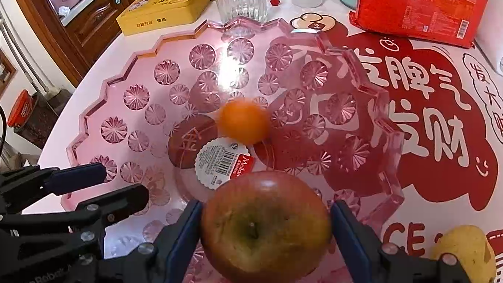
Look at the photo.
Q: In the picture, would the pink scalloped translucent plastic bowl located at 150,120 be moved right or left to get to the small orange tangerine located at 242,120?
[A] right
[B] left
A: A
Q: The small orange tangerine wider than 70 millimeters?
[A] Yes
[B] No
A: B
